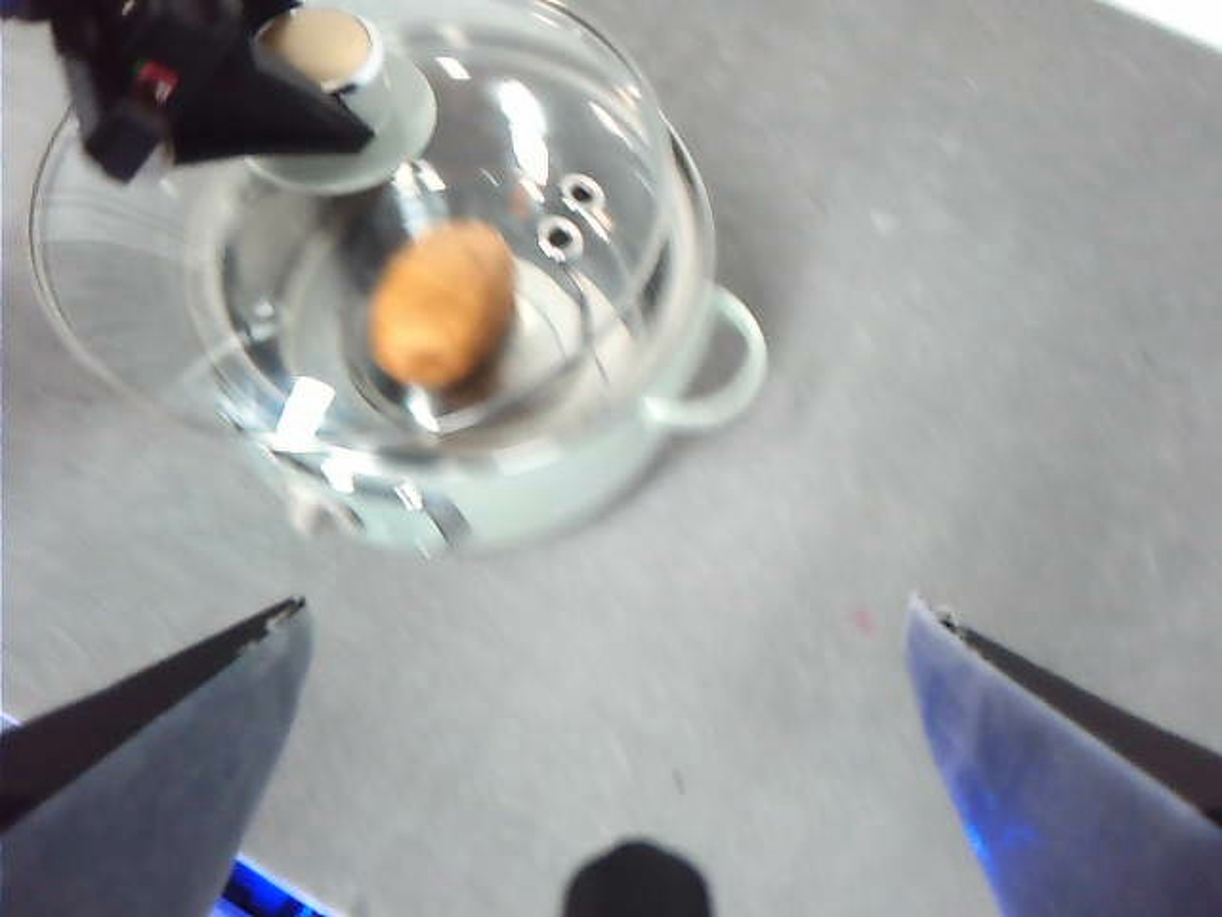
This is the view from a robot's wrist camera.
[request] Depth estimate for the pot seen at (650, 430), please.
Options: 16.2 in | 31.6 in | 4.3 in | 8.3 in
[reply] 16.2 in
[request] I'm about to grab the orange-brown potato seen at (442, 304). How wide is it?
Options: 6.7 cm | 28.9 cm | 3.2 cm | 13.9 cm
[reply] 6.7 cm
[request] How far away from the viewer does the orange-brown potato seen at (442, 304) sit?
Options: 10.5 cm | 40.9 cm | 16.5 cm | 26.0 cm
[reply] 40.9 cm
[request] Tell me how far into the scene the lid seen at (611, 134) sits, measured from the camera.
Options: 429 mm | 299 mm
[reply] 429 mm
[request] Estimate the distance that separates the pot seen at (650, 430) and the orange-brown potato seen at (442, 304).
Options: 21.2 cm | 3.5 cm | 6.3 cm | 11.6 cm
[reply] 11.6 cm
